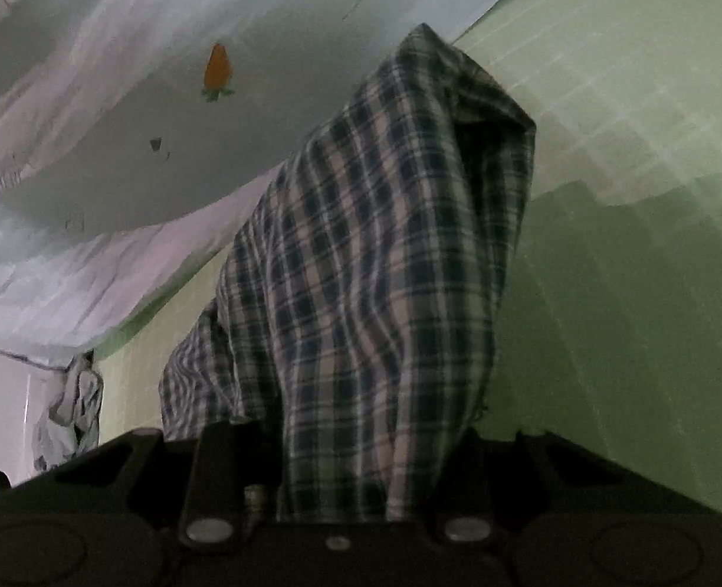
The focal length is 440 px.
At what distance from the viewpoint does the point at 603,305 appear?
0.180 m

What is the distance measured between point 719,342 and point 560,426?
0.081 meters

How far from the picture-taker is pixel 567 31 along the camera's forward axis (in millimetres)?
262

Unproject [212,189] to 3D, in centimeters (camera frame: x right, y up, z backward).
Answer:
(-17.6, 12.4, -48.8)

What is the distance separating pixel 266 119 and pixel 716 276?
0.432 meters

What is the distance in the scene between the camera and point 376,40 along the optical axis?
397mm

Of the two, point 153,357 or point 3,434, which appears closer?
point 153,357

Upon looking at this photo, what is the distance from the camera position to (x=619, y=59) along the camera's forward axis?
0.224 meters

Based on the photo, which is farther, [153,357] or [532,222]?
[153,357]

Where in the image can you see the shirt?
(380,270)

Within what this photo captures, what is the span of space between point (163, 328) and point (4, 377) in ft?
2.140

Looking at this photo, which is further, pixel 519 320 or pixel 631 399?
pixel 519 320

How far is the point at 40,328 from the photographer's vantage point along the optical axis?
55.8 centimetres

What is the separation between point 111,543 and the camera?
4.5cm

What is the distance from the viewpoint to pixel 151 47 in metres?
0.345

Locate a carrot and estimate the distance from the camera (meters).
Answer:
[217,68], 0.390 meters

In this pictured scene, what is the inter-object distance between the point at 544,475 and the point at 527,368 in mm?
134

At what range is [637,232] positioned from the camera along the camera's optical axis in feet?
0.592

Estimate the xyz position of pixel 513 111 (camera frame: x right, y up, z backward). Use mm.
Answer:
(42, 49, -106)
